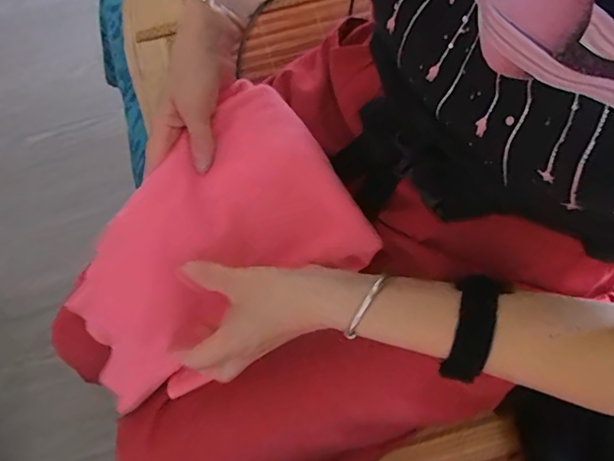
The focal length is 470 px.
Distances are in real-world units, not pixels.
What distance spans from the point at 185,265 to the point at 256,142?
4.59 inches

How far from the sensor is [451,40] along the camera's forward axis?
24.7 centimetres

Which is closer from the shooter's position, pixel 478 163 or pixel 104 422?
pixel 478 163

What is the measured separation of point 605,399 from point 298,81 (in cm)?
35.4

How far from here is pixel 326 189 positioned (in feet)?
1.284

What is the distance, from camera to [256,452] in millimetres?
407

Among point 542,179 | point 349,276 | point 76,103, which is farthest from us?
point 76,103

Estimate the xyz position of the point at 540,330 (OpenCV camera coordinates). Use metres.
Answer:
(0.135, 0.058, 0.273)

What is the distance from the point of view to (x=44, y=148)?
42.58 inches

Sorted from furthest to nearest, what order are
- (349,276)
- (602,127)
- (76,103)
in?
(76,103)
(349,276)
(602,127)

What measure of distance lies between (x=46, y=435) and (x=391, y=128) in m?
1.015

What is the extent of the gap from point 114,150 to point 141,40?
24.42 inches

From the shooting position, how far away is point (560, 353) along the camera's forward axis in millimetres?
270

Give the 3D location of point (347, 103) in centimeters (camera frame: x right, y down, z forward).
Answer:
(3.5, -11.2, 41.1)

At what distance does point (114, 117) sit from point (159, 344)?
873 mm

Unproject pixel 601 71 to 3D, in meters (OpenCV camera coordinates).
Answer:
(0.115, -0.062, 0.184)

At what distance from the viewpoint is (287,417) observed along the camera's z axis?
0.391 metres

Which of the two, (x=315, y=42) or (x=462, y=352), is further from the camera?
(x=315, y=42)

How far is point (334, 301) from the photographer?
1.012ft

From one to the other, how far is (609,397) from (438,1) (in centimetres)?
23.7

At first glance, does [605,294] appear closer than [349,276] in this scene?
No

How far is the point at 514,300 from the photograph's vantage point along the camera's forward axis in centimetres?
28.9

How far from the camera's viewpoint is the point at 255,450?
40.5 centimetres
